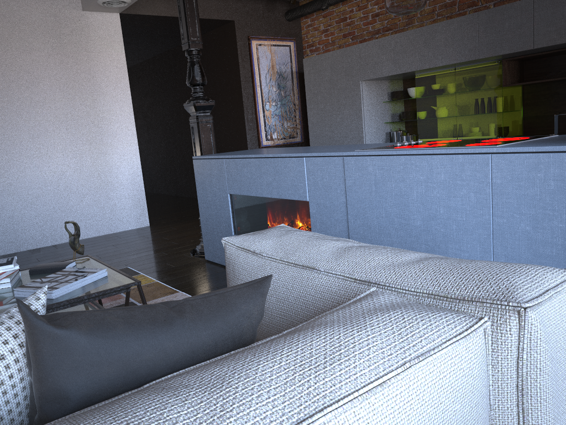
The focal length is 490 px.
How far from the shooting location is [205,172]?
12.1ft

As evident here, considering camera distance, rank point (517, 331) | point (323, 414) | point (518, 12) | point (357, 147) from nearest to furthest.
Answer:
point (323, 414)
point (517, 331)
point (357, 147)
point (518, 12)

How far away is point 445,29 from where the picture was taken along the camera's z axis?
4.42 m

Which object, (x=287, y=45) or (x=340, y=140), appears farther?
(x=287, y=45)

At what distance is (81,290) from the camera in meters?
2.03

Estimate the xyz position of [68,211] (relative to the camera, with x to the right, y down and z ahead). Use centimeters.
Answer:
(-232, -4, 530)

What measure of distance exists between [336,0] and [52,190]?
398 cm

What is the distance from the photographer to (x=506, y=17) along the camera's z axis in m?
3.98

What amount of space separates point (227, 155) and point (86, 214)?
8.85 ft

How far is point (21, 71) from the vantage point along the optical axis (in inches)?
194

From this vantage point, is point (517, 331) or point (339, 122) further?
point (339, 122)

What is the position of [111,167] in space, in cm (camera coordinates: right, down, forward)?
(-193, -54, 554)

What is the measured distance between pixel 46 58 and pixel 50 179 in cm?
123

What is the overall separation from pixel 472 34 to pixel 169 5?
11.4 feet

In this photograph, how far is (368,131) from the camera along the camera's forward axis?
18.0ft

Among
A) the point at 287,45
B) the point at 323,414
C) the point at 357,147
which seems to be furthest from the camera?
the point at 287,45

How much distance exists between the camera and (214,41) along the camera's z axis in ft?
22.3

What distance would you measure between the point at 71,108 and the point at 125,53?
3107 millimetres

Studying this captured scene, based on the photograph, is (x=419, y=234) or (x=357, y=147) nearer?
(x=419, y=234)

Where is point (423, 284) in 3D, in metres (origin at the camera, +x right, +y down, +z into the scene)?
(0.29, 0.14, 1.02)

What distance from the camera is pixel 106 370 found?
0.72 metres

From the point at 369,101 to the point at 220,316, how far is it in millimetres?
4928

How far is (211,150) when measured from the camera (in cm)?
411
